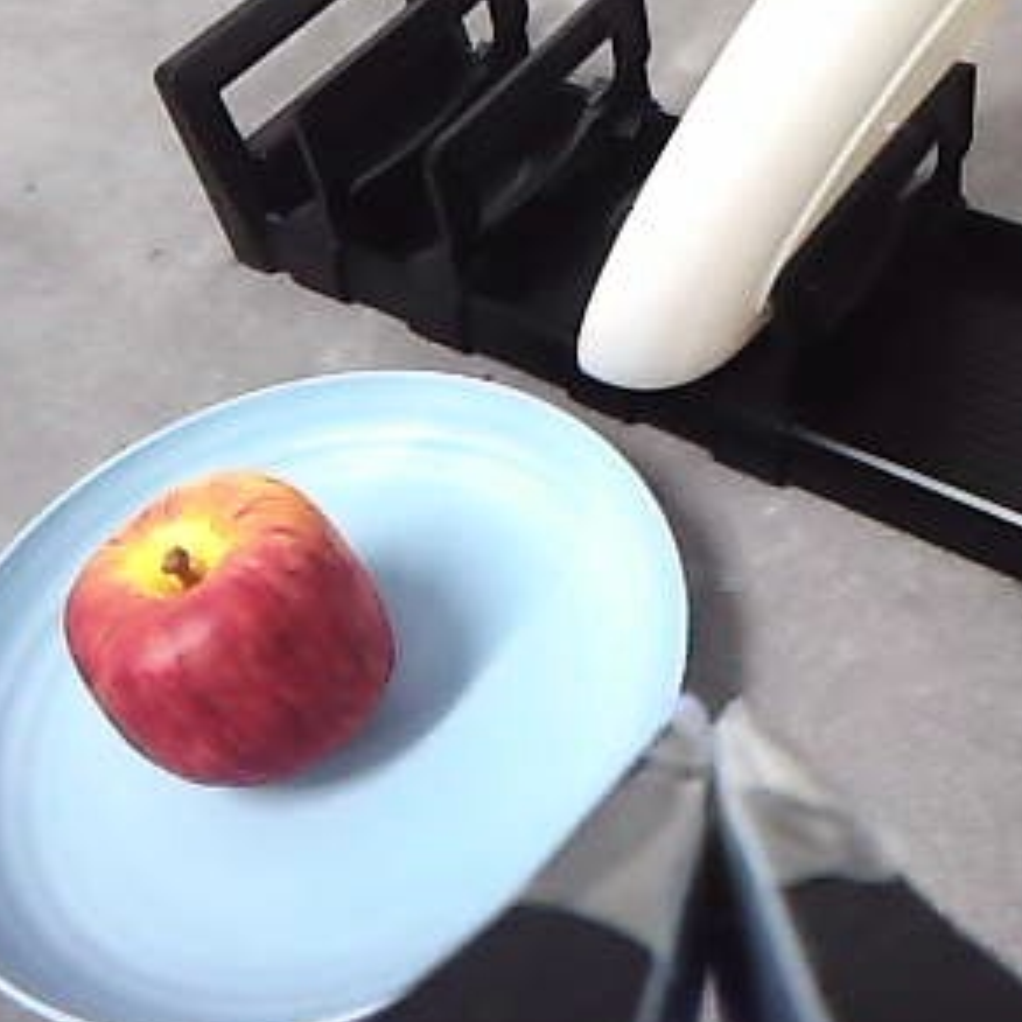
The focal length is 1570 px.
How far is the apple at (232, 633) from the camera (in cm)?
37.7
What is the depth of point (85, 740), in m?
0.412
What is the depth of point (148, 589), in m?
0.363
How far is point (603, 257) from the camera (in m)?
0.510
